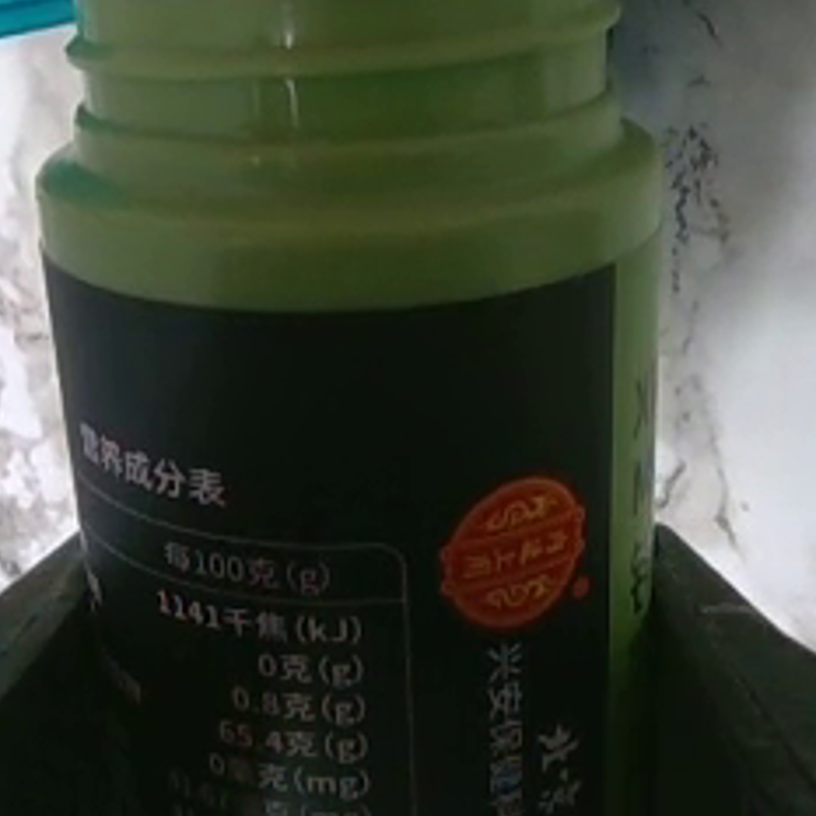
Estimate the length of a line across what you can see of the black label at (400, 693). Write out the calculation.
Physical size: about 3.9 cm
Edges: (120, 693), (607, 693)
Apparent size = 607 - 120 = 487 px
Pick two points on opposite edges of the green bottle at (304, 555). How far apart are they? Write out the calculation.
Physical size: about 4.5 cm
Edges: (89, 555), (649, 555)
Apparent size = 649 - 89 = 560 px
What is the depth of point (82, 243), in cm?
9.8
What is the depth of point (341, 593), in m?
0.099
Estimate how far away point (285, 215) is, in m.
0.091
